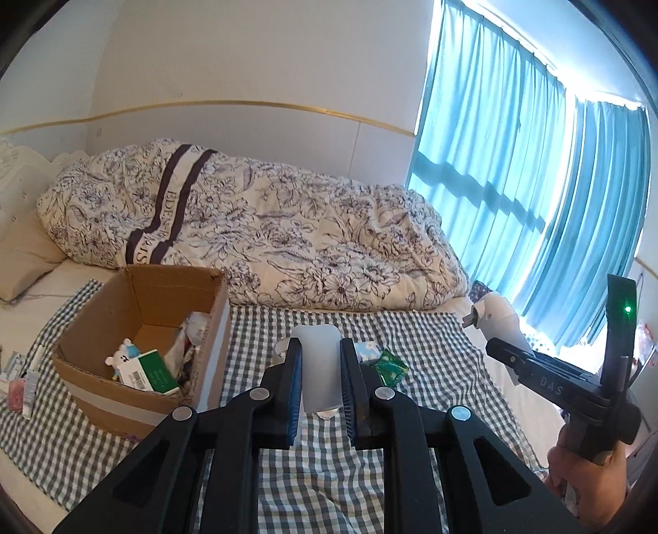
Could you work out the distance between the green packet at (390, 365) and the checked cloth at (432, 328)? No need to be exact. 21cm.
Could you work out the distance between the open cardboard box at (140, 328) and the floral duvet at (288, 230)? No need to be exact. 49cm.
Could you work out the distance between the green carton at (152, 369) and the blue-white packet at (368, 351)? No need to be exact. 40cm.
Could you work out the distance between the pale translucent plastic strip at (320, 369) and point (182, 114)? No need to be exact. 147cm.
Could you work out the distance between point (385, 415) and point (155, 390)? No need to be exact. 32cm.
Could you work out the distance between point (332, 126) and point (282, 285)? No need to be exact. 98cm.
